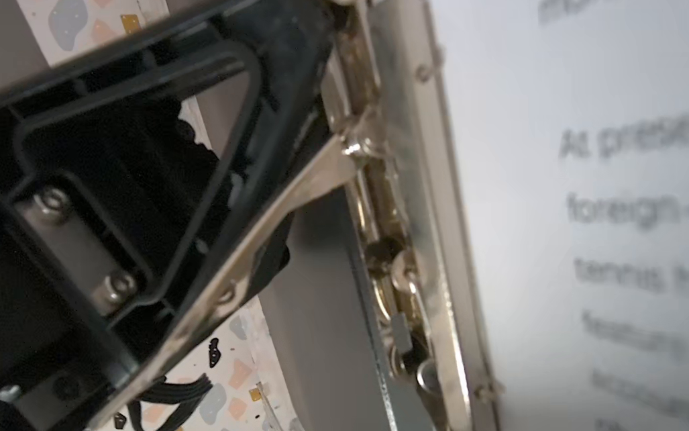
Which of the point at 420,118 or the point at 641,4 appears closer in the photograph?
the point at 641,4

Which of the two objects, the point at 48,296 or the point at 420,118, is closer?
the point at 420,118

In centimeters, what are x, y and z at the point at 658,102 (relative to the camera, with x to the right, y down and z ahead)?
(2.7, -0.9, 3.9)

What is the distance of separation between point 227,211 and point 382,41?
0.046 metres

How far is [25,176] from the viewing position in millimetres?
100

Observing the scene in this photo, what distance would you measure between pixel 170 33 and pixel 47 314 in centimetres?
6.3

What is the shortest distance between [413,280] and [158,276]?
0.197 feet

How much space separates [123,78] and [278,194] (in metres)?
0.040

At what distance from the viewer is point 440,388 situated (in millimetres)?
86

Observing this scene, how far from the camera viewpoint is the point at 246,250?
84mm

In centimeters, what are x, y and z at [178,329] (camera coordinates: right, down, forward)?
(-3.5, 2.3, 9.4)

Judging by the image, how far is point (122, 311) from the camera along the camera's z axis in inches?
3.94

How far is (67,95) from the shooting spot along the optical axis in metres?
0.097

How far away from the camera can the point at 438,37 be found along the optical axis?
0.208 feet

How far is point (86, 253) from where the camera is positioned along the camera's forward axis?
0.104m

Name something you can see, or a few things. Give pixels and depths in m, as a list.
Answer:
- metal spine clip (431, 228): 0.071 m

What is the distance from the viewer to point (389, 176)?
0.082 meters

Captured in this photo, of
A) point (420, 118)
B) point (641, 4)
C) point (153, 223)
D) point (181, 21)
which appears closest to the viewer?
point (641, 4)
